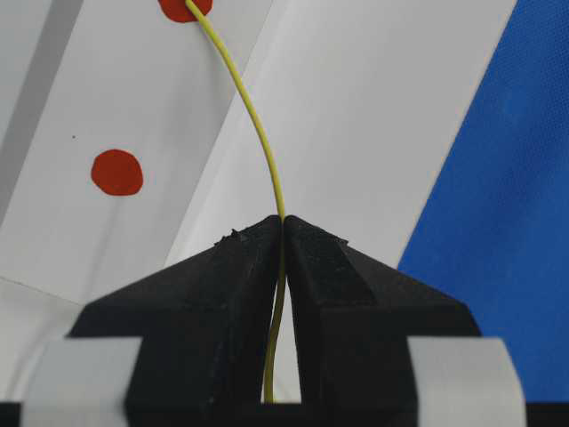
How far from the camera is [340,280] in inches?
3.74

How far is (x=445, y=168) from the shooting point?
9.12 inches

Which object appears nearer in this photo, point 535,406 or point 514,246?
point 535,406

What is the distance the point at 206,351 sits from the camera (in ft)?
0.22

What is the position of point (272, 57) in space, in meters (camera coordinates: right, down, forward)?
(-0.001, -0.055, 0.203)

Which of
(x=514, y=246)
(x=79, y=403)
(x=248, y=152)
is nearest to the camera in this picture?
(x=79, y=403)

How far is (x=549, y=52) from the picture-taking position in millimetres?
228

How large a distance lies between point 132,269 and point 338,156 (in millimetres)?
86

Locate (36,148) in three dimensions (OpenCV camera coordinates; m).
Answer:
(-0.077, -0.020, 0.184)

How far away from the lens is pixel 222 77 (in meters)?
0.19

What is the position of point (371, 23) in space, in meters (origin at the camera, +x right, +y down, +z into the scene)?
(0.035, -0.067, 0.205)

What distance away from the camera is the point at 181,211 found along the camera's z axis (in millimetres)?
194

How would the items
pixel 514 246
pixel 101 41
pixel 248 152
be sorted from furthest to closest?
pixel 514 246, pixel 248 152, pixel 101 41

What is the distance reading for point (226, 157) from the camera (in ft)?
0.69

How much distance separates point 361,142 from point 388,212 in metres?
0.03

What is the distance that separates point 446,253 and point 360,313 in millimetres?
175

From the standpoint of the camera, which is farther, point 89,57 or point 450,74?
point 450,74

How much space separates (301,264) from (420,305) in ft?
0.12

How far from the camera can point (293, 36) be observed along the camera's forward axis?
0.20 metres

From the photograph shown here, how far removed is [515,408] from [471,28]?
0.18 meters

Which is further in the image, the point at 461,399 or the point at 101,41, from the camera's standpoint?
the point at 101,41

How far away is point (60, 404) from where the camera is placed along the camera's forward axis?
6.3 cm

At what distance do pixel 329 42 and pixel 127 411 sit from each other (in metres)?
0.17
